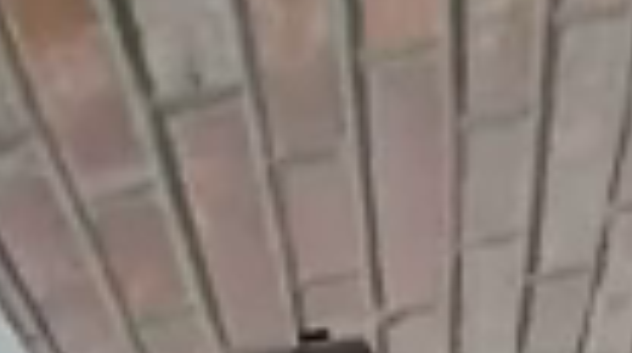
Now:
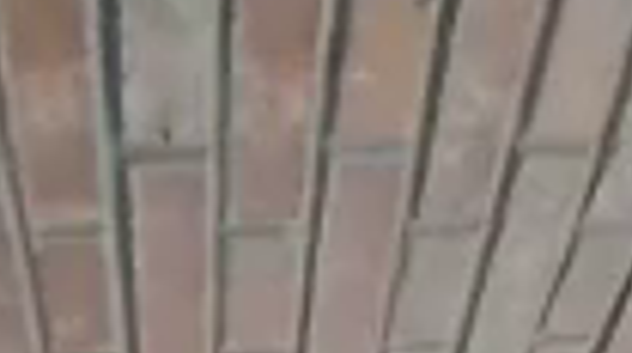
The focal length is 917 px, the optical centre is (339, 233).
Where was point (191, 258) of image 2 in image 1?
[247, 197]
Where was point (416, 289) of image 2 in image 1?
[478, 183]
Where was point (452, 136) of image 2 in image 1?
[485, 23]
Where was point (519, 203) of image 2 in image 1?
[566, 78]
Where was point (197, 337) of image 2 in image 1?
[269, 273]
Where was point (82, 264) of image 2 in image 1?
[141, 223]
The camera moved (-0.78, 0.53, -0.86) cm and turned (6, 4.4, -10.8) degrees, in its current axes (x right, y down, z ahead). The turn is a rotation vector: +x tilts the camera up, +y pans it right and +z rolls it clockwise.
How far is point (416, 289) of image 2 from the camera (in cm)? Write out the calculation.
Match in image 1: (478, 183)
Lens distortion: small
Corrected for the turn = (478, 183) rotated by (-6, -4.4, 10.8) degrees = (405, 299)
Shift in x = 405 - 416 = -11 px
Pixels from centre = 405 - 339 = 66 px
Depth = (focal length × move right - pixels from centre × move ahead) / shift = (917 × (-0.78) - 66 × (-0.86)) / (-11) = (-715.26 - (-56.76)) / (-11) = -658.5 / (-11) = 59.9 cm
